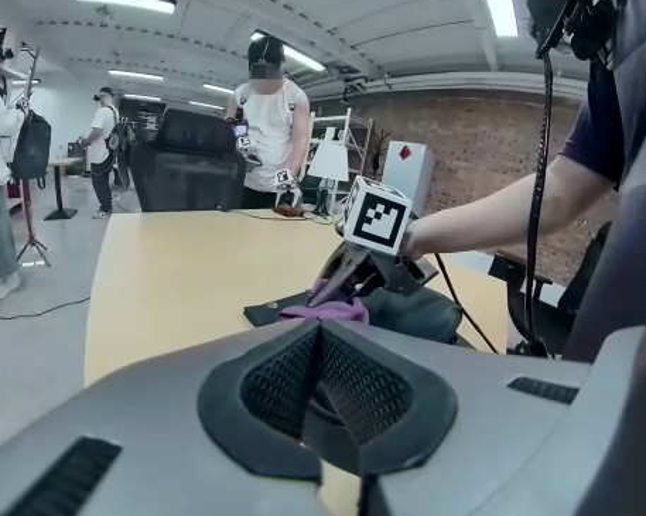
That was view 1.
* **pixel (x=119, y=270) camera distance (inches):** 13.3
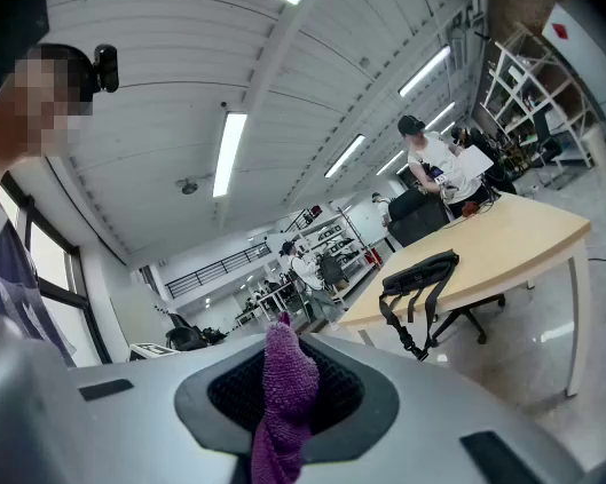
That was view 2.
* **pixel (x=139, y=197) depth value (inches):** 66.3
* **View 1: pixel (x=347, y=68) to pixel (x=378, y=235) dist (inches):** 172.6
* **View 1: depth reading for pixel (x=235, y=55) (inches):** 107.8
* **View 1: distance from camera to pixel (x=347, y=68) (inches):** 116.4
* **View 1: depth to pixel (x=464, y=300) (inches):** 20.4
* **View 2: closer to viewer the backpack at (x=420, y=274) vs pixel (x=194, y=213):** backpack at (x=420, y=274)
